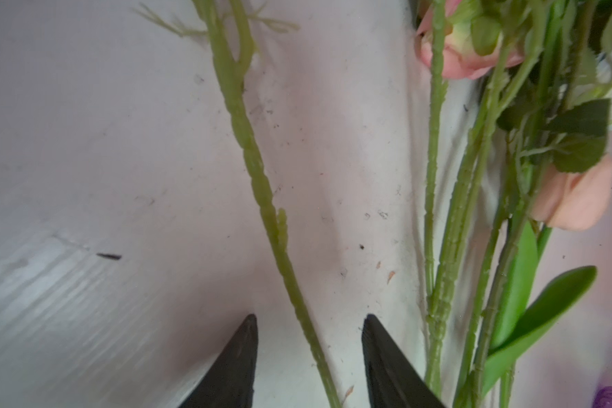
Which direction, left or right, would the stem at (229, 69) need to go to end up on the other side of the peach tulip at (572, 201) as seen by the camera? right
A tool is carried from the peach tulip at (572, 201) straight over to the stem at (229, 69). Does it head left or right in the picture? left
